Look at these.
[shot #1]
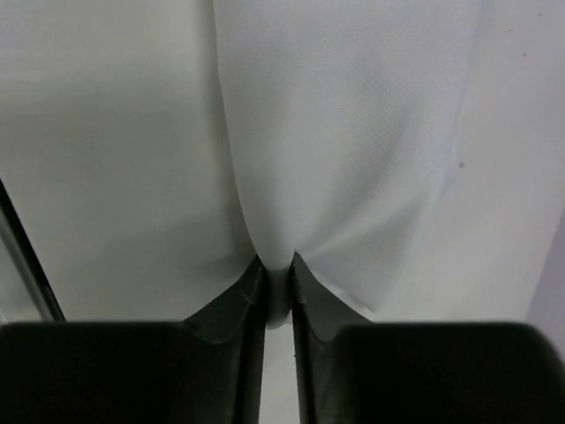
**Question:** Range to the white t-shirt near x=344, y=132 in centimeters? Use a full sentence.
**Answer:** Relative to the camera, the white t-shirt near x=344, y=132 sits at a depth of 14.5 cm.

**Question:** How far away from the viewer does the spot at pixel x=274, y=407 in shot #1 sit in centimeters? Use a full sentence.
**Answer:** Judging by eye, the spot at pixel x=274, y=407 in shot #1 is 20.3 cm from the camera.

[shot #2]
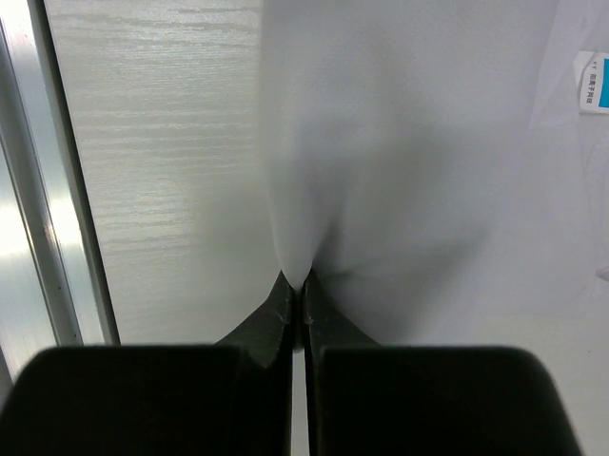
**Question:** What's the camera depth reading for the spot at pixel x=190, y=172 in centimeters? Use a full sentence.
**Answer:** The spot at pixel x=190, y=172 has a depth from the camera of 14.2 cm.

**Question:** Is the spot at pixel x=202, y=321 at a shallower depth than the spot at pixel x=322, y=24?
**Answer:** no

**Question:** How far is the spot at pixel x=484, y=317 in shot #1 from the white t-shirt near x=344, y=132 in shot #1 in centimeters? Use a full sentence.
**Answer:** The estimated distance from the white t-shirt near x=344, y=132 in shot #1 to the spot at pixel x=484, y=317 in shot #1 is 44.9 cm.

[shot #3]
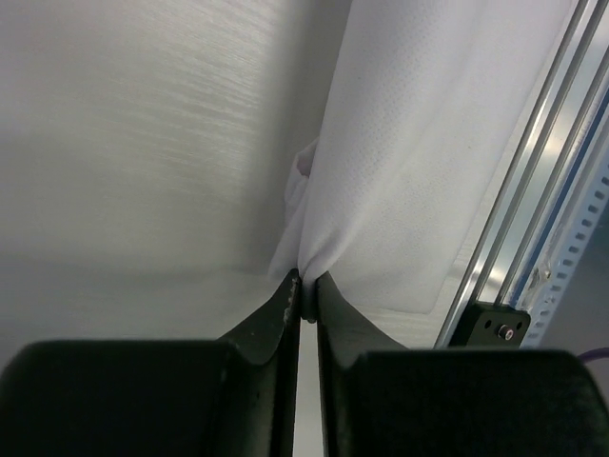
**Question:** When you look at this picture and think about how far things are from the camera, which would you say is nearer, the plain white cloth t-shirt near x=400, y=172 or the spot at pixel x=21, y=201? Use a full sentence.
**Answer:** In the depth comparison of the plain white cloth t-shirt near x=400, y=172 and the spot at pixel x=21, y=201, the closer one is the spot at pixel x=21, y=201.

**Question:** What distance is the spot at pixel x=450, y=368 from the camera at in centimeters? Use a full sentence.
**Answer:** From the lens, the spot at pixel x=450, y=368 is about 3.3 cm away.

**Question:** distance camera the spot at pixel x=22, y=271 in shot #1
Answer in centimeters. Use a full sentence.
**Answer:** Judging by eye, the spot at pixel x=22, y=271 in shot #1 is 9.6 cm from the camera.

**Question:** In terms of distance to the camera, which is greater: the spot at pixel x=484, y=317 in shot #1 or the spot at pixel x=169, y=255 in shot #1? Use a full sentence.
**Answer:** Between the spot at pixel x=484, y=317 in shot #1 and the spot at pixel x=169, y=255 in shot #1, the more distant from the lens is the spot at pixel x=484, y=317 in shot #1.

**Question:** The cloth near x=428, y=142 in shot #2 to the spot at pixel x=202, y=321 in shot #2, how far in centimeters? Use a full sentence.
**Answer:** The segment joining the cloth near x=428, y=142 in shot #2 and the spot at pixel x=202, y=321 in shot #2 has a length of 12.3 cm.

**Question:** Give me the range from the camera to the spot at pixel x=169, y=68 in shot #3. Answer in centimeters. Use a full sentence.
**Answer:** The camera is separated from the spot at pixel x=169, y=68 in shot #3 by 12.1 cm.

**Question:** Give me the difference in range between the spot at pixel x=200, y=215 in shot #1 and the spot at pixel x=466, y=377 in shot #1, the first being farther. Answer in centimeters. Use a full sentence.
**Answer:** From the viewpoint, the spot at pixel x=200, y=215 in shot #1 is farther than the spot at pixel x=466, y=377 in shot #1 by approximately 9.8 cm.

